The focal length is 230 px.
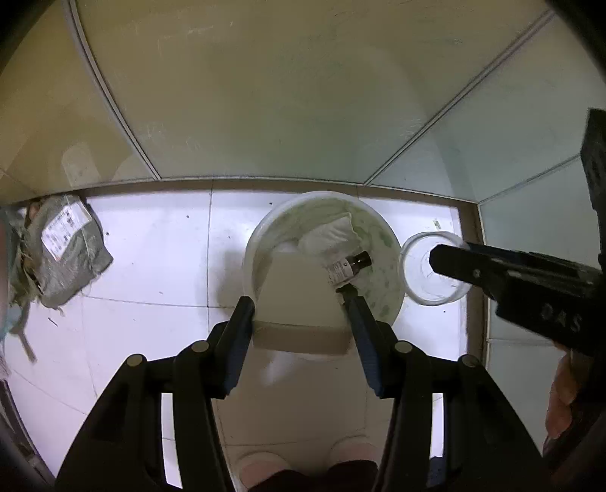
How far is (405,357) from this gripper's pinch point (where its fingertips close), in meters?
0.072

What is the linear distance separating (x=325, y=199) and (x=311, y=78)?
0.452 ft

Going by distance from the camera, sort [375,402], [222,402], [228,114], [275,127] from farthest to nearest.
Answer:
[375,402]
[222,402]
[275,127]
[228,114]

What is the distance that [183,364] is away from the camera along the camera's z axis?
0.207ft

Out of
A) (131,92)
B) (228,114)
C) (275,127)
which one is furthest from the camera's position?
(275,127)

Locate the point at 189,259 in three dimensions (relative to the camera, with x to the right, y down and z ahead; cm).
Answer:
(-18.1, 2.4, 34.1)

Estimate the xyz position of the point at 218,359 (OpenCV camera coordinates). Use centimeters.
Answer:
(-3.0, 4.1, 7.2)

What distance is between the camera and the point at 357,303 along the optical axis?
0.365 ft

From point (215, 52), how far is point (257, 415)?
46.0cm

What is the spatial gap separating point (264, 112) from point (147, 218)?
0.269 m

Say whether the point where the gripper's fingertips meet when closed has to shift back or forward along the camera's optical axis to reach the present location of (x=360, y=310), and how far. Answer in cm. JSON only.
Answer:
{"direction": "back", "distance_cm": 2.6}

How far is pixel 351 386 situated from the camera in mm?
340

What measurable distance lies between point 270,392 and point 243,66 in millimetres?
416

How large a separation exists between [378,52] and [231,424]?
50.7cm

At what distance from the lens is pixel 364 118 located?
238mm

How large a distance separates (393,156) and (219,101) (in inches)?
9.97

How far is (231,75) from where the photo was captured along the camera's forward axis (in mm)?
164

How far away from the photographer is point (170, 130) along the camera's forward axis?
0.228 metres

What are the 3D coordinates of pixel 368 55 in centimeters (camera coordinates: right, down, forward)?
(5.5, -16.1, 14.6)

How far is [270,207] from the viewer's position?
385mm

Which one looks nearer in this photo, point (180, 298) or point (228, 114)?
point (228, 114)

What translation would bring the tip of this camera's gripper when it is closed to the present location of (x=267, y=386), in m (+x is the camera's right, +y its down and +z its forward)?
(-0.055, 0.185, 0.179)

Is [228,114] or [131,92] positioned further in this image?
[228,114]

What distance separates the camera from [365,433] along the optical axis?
0.324 metres

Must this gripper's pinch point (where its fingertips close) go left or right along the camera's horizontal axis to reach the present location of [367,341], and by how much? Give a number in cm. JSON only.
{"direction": "right", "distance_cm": 2.5}

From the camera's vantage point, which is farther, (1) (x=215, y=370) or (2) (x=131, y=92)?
(2) (x=131, y=92)

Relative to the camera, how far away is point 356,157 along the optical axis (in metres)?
0.327
